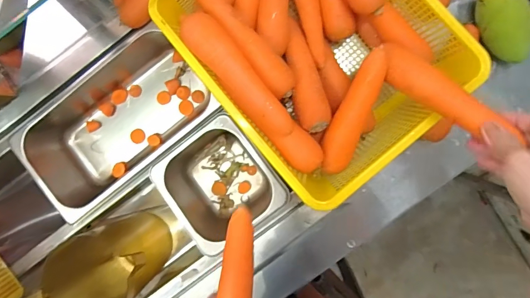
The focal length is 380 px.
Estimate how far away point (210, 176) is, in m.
0.574
